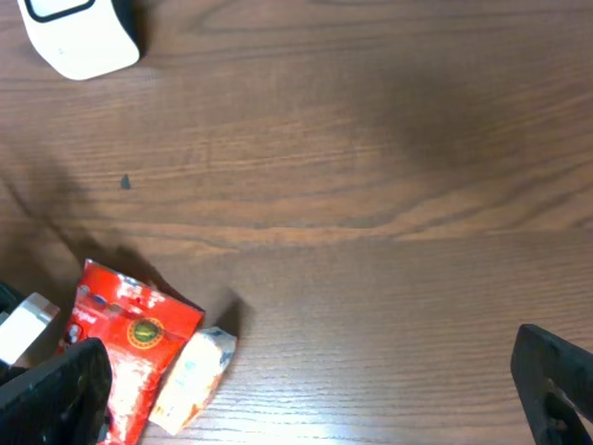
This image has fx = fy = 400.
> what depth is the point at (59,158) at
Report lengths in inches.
Somewhere near 16.5 in.
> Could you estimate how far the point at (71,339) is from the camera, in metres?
About 0.349 m from the camera.
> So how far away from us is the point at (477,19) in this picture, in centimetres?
Somewhere near 37.4 cm.
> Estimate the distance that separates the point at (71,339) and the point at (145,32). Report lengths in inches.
I get 12.6 in.
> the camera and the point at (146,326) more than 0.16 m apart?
Yes.
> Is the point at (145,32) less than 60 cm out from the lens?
Yes.
